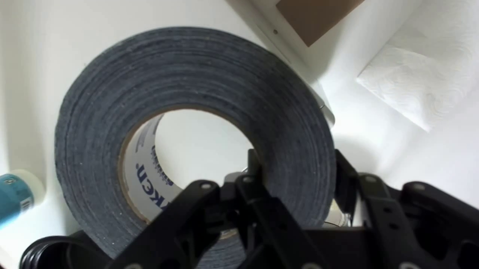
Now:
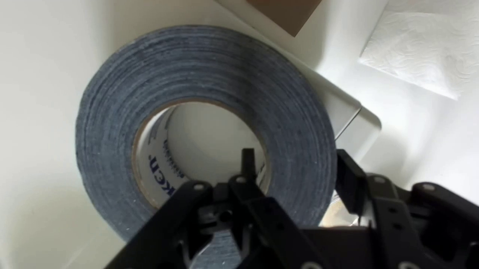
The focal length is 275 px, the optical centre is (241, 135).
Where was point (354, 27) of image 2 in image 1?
[359, 50]
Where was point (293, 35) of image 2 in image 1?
[307, 44]
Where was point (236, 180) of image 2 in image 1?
on the gripper
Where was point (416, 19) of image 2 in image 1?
[410, 57]
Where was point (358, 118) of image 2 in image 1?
hidden
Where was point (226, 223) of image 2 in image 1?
on the gripper
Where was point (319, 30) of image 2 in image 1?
[330, 46]
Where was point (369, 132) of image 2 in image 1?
hidden
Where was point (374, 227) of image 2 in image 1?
on the gripper
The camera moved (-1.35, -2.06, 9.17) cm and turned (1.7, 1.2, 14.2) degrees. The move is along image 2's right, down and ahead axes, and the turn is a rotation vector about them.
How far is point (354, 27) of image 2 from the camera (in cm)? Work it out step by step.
Match in image 1: (359, 50)
Lens distortion: small
Without the rotation = (359, 50) rotated by (-1.7, -1.2, -14.2) degrees = (328, 34)
Disparity in x = 328 - 354 = -26 px
Pixels from centre = 328 - 241 = 87 px
Depth = (focal length · move right - pixels from centre · move ahead) / disparity = (275 · (-1.35) - 87 · 9.17) / (-26) = (-371.25 - 797.79) / (-26) = -1169.04 / (-26) = 45.0 cm
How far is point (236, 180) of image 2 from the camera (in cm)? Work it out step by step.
Match in image 1: it moves with the camera, so can't triangulate
Depth by eye ≈ 12.5 cm
